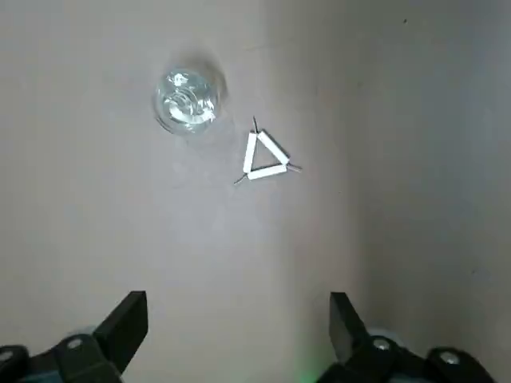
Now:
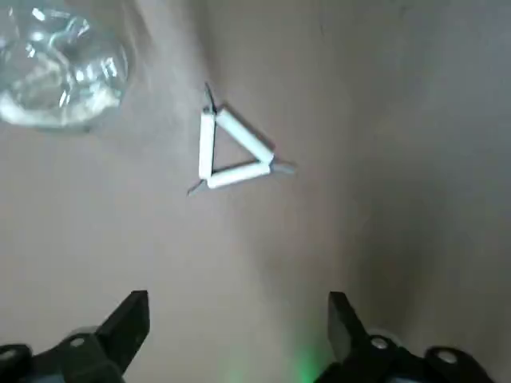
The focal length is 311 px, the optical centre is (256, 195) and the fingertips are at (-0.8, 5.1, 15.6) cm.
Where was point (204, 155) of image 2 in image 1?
[248, 158]
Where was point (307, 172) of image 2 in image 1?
[310, 173]
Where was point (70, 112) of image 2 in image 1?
[195, 118]
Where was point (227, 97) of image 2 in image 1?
[265, 126]
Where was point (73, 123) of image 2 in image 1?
[195, 124]
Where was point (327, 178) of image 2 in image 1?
[322, 177]
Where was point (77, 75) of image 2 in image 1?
[197, 103]
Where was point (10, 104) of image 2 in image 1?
[177, 109]
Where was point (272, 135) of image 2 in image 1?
[289, 149]
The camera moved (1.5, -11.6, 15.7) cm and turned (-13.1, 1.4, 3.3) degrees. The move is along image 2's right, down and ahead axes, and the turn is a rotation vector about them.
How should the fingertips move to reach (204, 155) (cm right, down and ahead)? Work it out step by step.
In image 1: (248, 158)
Lens distortion: small
Corrected for the turn = (248, 158) rotated by (13.1, -1.4, -3.3) degrees = (235, 83)
Shift in y = 83 − 155 = -72 px
Pixels from centre = 83 − 195 = -112 px
Depth = (focal length × move down − pixels from centre × move ahead) / shift = (311 × (-11.6) − (-112) × 15.7) / (-72) = (-3607.6 − (-1758.4)) / (-72) = -1849.2 / (-72) = 25.7 cm
Right of the camera = (x − centre x) × depth / focal length = (204 − 256) × 25.7 / 311 = -4.3 cm
Down from the camera = (y − centre y) × depth / focal length = (155 − 195) × 25.7 / 311 = -3.3 cm
From the fingertips = (right, down, depth) − fingertips = (-4.3, -3.3, 25.7) − (-0.8, 5.1, 15.6) = (-3.5, -8.4, 10.1) cm
Would closing now pinch that exact spot? no
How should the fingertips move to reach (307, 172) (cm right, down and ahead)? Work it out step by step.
In image 1: (310, 173)
Lens distortion: small
Corrected for the turn = (310, 173) rotated by (13.1, -1.4, -3.3) degrees = (301, 96)
Shift in y = 96 − 172 = -76 px
Pixels from centre = 96 − 195 = -99 px
Depth = (focal length × move down − pixels from centre × move ahead) / shift = (311 × (-11.6) − (-99) × 15.7) / (-76) = (-3607.6 − (-1554.3)) / (-76) = -2053.3 / (-76) = 27.0 cm
Right of the camera = (x − centre x) × depth / focal length = (307 − 256) × 27.0 / 311 = 4.4 cm
Down from the camera = (y − centre y) × depth / focal length = (172 − 195) × 27.0 / 311 = -2.0 cm
From the fingertips = (right, down, depth) − fingertips = (4.4, -2.0, 27.0) − (-0.8, 5.1, 15.6) = (5.2, -7.1, 11.4) cm
Would closing now pinch that exact spot? no
